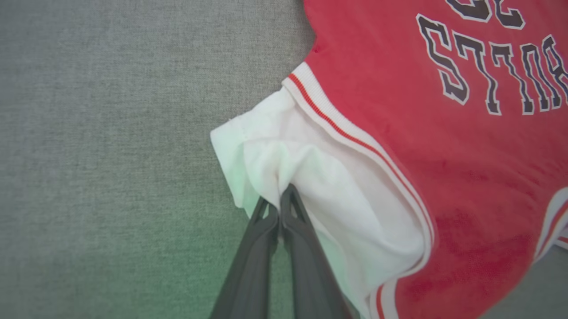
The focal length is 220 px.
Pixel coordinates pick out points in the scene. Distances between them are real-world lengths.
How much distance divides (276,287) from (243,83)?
0.355ft

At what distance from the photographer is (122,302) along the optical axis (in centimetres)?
9.7

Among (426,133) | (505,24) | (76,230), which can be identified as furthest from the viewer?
(505,24)

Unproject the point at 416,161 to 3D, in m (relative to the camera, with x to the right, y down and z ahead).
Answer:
(0.072, 0.004, 0.117)

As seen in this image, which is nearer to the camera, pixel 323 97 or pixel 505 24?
pixel 323 97

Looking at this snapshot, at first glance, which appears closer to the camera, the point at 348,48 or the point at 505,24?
the point at 348,48

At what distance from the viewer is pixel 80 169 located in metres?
0.102

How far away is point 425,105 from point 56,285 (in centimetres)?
21.4

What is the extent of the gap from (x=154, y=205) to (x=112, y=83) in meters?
0.068

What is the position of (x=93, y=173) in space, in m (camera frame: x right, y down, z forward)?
(-0.093, 0.010, 0.103)

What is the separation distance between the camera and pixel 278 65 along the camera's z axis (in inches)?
4.94

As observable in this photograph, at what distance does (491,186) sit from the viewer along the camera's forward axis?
0.123 m

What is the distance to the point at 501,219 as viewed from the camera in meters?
0.119

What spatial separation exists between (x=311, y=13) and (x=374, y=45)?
0.043 m

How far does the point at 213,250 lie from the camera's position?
10.6 centimetres

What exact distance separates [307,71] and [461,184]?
0.352 feet

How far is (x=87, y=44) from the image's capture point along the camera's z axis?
0.376ft

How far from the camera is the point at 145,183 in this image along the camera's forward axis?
0.346 feet

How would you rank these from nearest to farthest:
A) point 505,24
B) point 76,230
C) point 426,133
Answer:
1. point 76,230
2. point 426,133
3. point 505,24

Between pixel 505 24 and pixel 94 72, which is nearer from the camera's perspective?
pixel 94 72

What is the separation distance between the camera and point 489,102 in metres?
0.141

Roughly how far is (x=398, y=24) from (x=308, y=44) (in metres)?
0.065

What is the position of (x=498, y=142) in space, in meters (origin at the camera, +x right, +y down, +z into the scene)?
(0.136, -0.007, 0.132)
